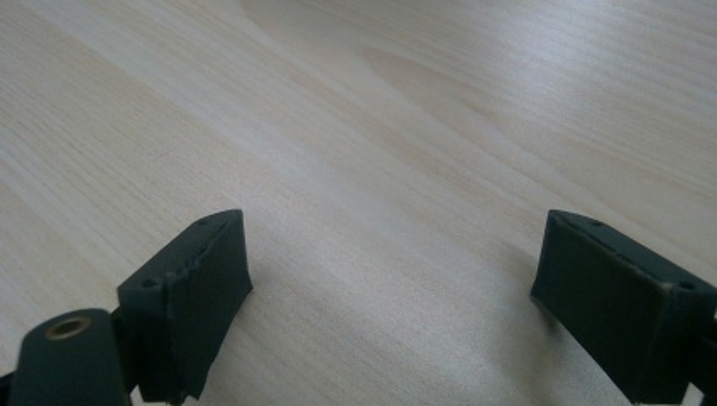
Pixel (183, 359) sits 64 mm from the camera.
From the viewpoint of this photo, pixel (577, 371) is 94 mm away.
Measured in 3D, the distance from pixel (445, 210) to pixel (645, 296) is 59 mm.
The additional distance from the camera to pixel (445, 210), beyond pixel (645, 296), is 52 mm.
